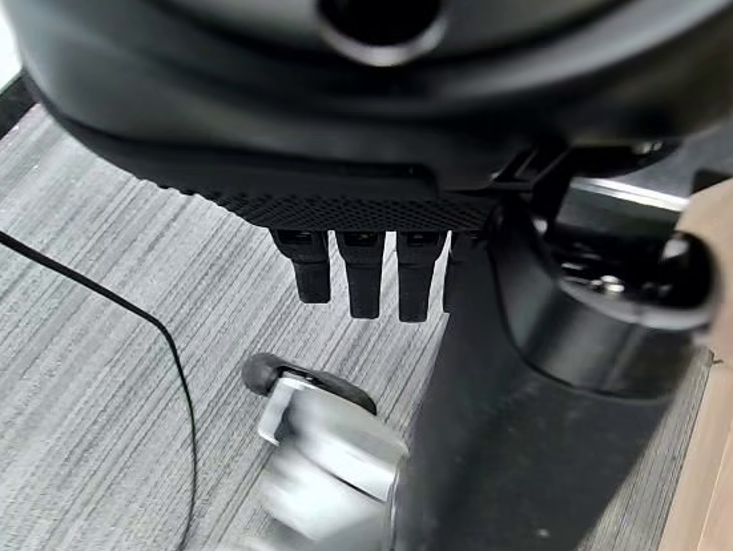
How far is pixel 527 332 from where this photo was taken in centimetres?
5.4

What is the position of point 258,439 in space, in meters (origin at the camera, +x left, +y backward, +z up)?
(0.146, -0.557, -0.225)

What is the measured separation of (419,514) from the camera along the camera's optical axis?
78 millimetres

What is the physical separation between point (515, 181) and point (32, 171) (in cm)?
83.8

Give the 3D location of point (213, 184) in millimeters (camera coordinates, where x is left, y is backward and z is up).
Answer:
(25, -70, 15)

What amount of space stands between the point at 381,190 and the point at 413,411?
54.6 centimetres

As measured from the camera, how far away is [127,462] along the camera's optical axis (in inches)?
21.52

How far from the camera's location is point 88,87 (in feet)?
0.17

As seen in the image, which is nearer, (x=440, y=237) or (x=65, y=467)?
(x=440, y=237)

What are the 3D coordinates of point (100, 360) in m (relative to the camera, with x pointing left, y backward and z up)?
(0.367, -0.591, -0.118)

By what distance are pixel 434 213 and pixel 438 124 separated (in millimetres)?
34

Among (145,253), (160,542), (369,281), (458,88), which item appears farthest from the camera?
(145,253)

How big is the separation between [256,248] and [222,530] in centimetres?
39.1

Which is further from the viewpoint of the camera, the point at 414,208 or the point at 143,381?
the point at 143,381

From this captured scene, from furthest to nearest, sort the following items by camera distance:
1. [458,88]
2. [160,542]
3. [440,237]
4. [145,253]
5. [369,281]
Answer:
1. [145,253]
2. [160,542]
3. [369,281]
4. [440,237]
5. [458,88]

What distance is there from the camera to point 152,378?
1.914 ft

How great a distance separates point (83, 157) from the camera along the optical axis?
2.280 feet

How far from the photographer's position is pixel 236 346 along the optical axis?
0.60 meters

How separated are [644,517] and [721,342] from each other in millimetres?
263

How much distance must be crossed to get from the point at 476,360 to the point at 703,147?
0.04 m

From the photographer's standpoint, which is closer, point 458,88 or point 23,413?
point 458,88

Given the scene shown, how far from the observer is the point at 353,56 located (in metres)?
0.05

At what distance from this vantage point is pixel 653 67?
4.4cm
